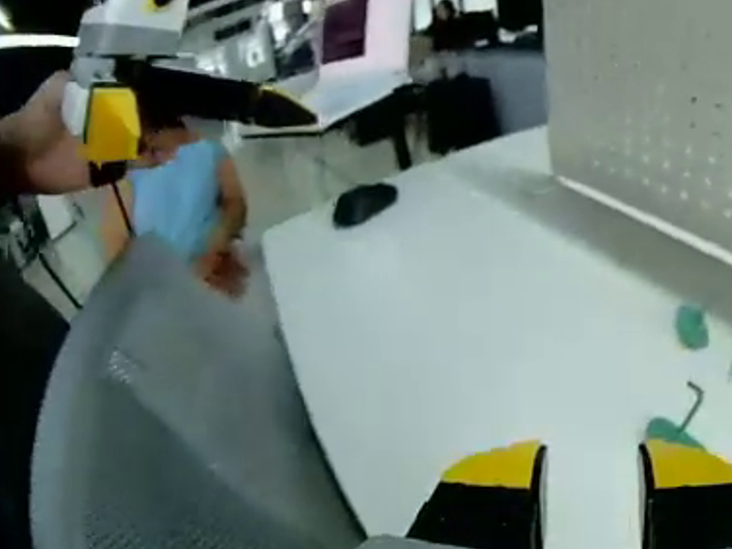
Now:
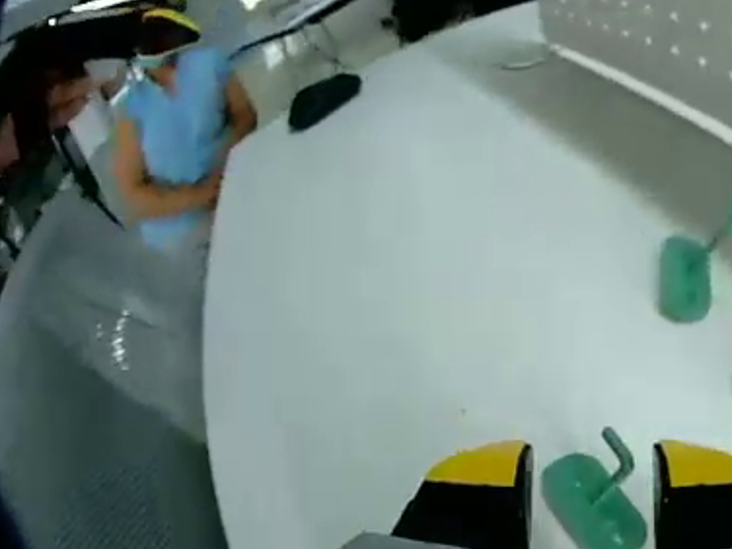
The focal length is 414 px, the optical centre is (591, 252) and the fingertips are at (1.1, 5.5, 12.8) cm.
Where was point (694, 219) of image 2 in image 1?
[688, 294]
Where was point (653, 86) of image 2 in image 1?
[648, 214]
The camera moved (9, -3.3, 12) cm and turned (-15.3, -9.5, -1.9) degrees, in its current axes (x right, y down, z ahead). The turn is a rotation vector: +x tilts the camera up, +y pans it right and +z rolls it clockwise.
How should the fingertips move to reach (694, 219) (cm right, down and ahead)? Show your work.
Match in image 1: (688, 294)
Lens distortion: small
With the camera's turn undone = (688, 294) rotated by (15.3, 9.5, 1.9) degrees = (766, 186)
Parallax in x = 766 - 694 = 72 px
Pixels from centre = 766 - 591 = 175 px
Depth = (focal length * move right - pixels from centre * move ahead) / parallax = (414 * 9 - 175 * 12) / 72 = (3726 - 2100) / 72 = 1626 / 72 = 22.6 cm
Right of the camera = (x - centre x) * depth / focal length = (694 - 591) * 22.6 / 414 = 5.6 cm
Down from the camera = (y - centre y) * depth / focal length = (219 - 252) * 22.6 / 414 = -1.8 cm
Offset = (right, down, depth) - fingertips = (5.6, -1.8, 22.6) - (1.1, 5.5, 12.8) = (4.5, -7.3, 9.8) cm
Would the fingertips close on that exact spot? no
